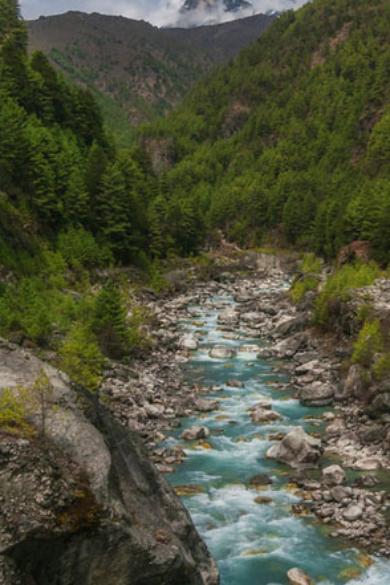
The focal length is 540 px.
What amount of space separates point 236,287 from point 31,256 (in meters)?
35.1

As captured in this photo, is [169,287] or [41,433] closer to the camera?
[41,433]

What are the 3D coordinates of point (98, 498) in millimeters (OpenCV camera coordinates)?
(-1953, 4225, 11160)

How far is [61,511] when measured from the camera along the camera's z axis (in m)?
10.6

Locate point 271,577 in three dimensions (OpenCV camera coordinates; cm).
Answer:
(220, 819, 1526)

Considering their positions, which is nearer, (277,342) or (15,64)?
(277,342)

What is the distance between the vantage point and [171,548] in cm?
1189

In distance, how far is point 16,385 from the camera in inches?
476

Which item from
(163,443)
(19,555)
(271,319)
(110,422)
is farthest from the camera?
(271,319)

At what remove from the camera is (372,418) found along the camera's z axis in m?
25.6

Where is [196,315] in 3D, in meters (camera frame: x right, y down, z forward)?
(0.29, 2.38, 56.02)

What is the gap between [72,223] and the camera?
198 feet

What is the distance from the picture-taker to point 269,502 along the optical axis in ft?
63.8

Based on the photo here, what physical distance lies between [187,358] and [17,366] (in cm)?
2660

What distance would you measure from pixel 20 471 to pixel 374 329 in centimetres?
2352

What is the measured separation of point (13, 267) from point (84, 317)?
955cm

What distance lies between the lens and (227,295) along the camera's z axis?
228ft

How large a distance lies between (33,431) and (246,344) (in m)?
34.0

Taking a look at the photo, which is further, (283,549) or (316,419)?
(316,419)

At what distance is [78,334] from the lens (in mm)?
29087

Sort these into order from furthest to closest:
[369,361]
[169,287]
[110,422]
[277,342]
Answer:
[169,287]
[277,342]
[369,361]
[110,422]

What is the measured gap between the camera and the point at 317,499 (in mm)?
19220

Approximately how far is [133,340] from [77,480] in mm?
24823
